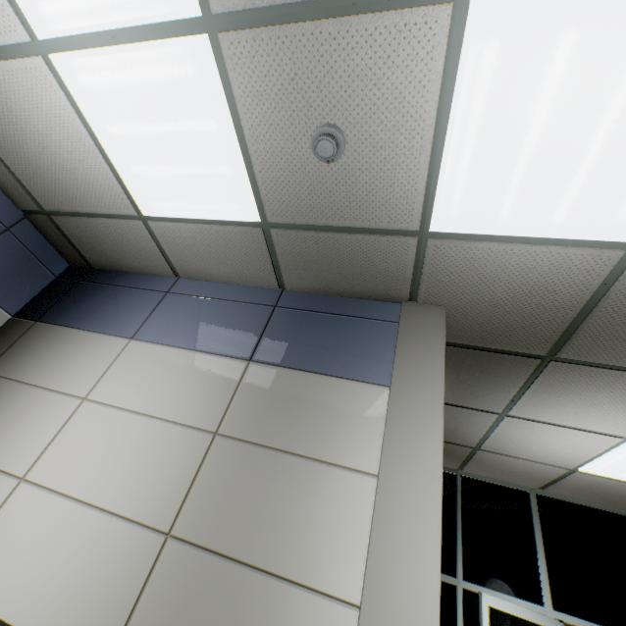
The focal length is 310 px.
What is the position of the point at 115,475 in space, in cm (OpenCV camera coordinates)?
(-109, 90, 173)

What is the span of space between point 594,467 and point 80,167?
542 centimetres

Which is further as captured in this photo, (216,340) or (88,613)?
(216,340)

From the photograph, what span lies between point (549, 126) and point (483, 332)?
137cm

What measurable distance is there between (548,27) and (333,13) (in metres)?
0.77

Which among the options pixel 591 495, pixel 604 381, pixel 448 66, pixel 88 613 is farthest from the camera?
pixel 591 495

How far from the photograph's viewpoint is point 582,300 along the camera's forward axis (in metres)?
1.86

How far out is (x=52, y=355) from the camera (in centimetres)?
238

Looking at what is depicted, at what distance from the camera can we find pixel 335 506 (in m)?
1.51

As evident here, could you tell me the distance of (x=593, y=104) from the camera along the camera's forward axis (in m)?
1.20

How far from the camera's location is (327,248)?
6.85 ft

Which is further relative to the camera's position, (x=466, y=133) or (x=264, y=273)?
(x=264, y=273)

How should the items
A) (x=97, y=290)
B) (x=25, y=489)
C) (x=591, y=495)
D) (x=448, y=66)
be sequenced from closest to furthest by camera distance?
(x=448, y=66)
(x=25, y=489)
(x=97, y=290)
(x=591, y=495)

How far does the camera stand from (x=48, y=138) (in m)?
2.03

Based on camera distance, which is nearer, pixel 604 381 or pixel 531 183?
pixel 531 183

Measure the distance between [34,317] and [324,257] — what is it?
256cm

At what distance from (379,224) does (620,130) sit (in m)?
1.04

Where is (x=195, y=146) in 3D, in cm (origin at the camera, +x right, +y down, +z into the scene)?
(-67, -95, 179)

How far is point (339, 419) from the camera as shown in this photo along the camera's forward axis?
5.85 ft

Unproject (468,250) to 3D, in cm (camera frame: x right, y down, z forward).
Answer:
(90, -36, 181)

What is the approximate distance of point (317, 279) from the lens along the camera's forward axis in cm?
233

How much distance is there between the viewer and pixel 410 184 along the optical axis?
1619mm

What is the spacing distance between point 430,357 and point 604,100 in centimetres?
137
